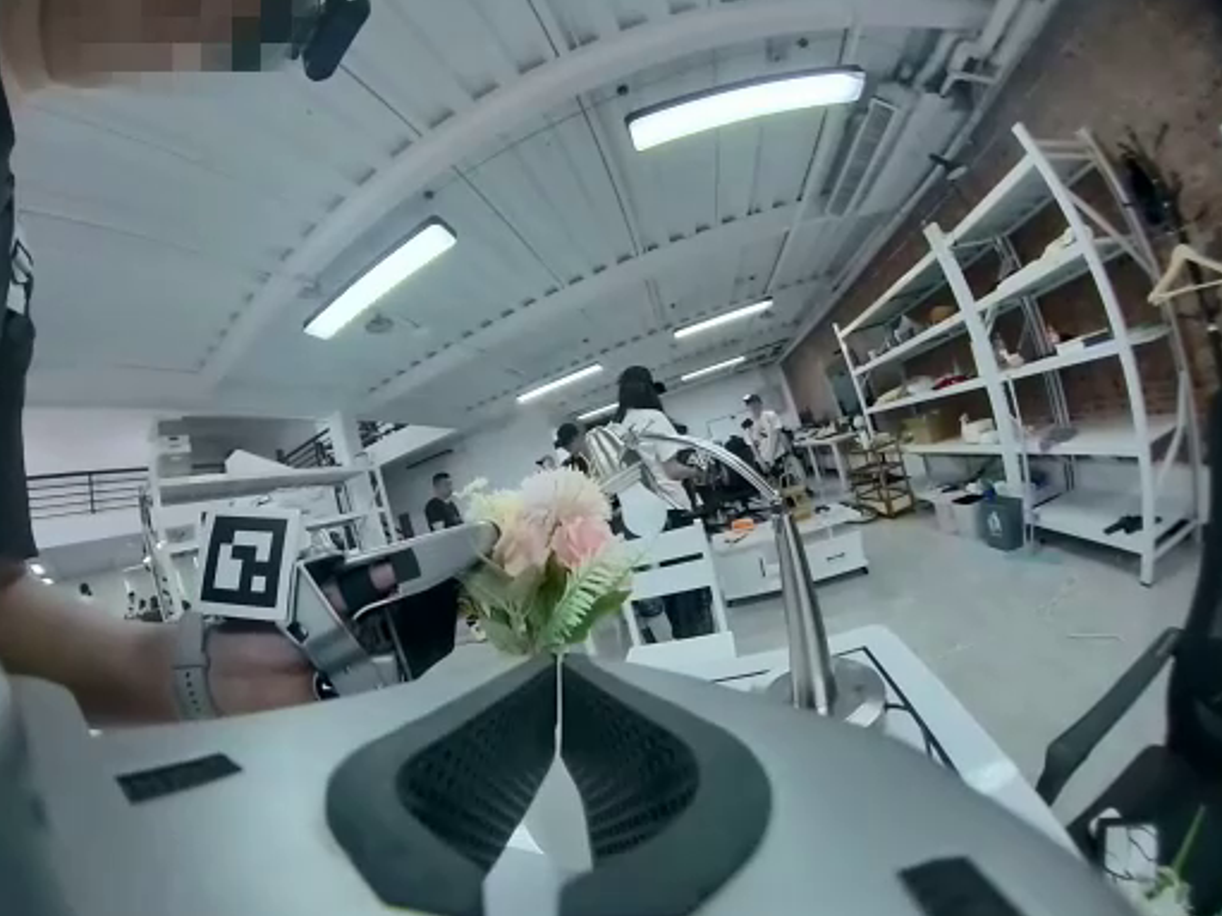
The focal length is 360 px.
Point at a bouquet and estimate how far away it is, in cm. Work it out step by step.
Position in the image: (558, 568)
Edges: (483, 564), (631, 559)
Size in the image = sqrt((631 - 483)**2 + (564 - 559)**2) = 148 px
True size ~ 9.4 cm
Depth = focal length * true size / size in the image = 360 * 9.4 / 148 = 22.9 cm
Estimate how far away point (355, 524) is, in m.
3.412
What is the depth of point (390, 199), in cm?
140.7
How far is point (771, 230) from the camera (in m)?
2.457
